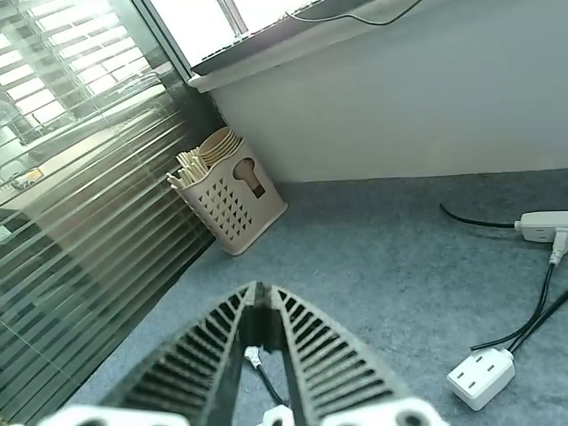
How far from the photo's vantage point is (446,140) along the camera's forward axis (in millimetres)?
559

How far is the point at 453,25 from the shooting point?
1.480 ft

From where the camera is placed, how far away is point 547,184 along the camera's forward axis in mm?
465

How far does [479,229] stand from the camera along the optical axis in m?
0.464

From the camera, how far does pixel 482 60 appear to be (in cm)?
45.9

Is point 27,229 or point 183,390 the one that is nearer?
point 183,390

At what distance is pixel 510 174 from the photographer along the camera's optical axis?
508 mm

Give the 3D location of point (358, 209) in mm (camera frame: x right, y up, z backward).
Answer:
(97, 6, -618)

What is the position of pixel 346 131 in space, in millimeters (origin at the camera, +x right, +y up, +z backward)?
(84, 135, -659)

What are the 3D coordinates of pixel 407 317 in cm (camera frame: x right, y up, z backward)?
(11.8, -10.9, -42.3)

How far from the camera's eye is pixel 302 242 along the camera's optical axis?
0.627 metres

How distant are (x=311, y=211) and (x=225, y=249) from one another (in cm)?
16.8

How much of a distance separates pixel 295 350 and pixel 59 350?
0.714 meters

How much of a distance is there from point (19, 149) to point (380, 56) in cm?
56.0

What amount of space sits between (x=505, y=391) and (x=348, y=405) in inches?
12.11

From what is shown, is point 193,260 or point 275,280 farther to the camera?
point 193,260

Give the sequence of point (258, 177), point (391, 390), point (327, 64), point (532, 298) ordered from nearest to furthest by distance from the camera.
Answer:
point (391, 390) < point (532, 298) < point (327, 64) < point (258, 177)

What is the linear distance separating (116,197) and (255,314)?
691 mm

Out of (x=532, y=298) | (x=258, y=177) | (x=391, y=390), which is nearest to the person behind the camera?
(x=391, y=390)

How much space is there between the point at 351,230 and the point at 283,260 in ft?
0.380

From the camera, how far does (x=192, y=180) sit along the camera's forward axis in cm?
69.3

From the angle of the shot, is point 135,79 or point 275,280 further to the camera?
point 135,79

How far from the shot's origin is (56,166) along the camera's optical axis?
0.660 meters
